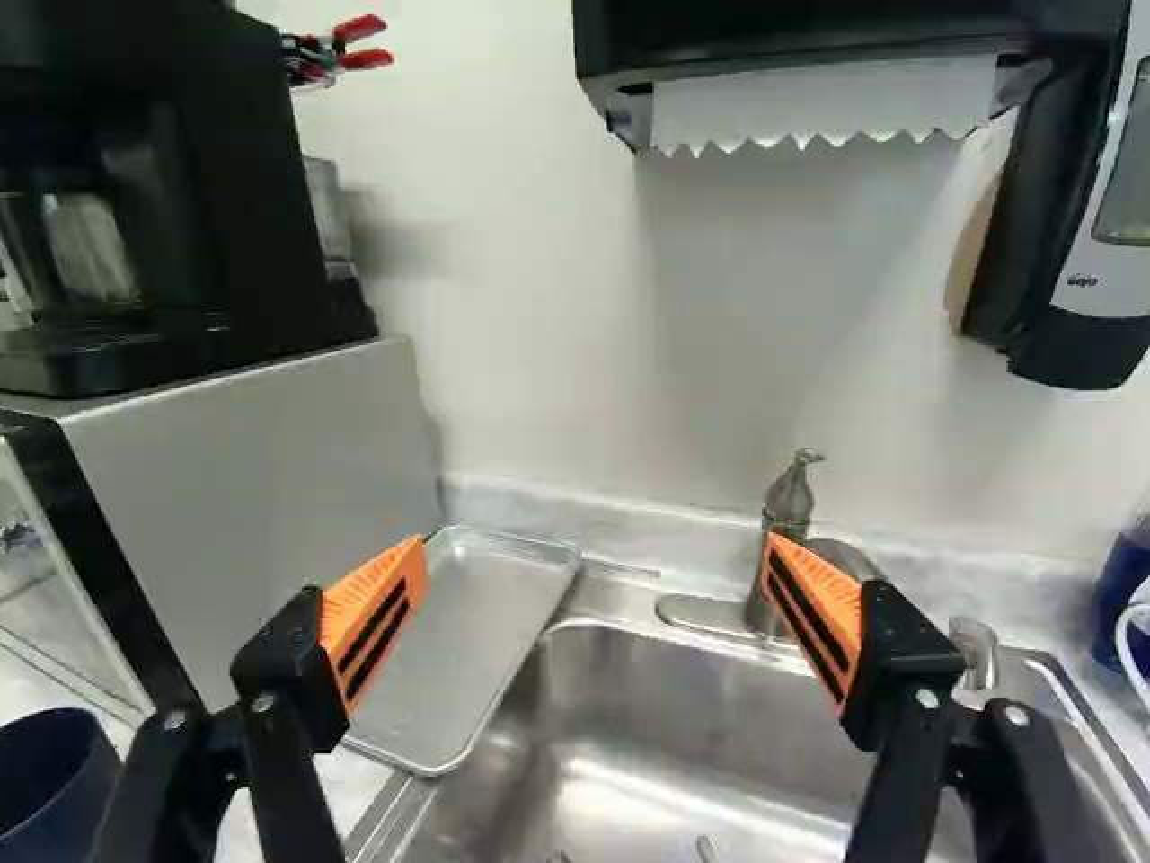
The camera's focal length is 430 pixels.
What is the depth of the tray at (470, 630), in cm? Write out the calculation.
Actual size ~ 31.2 cm
Endpoints: (411, 770), (510, 537)
Size in pixels = sqrt((510 - 411)**2 + (770 - 537)**2) = 253 px
Distance from the camera = focal length * actual size / size in pixels = 430 * 31.2 / 253 = 53.0 cm
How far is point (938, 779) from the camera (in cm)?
8.7
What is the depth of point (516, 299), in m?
0.561
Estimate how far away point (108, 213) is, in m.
0.326
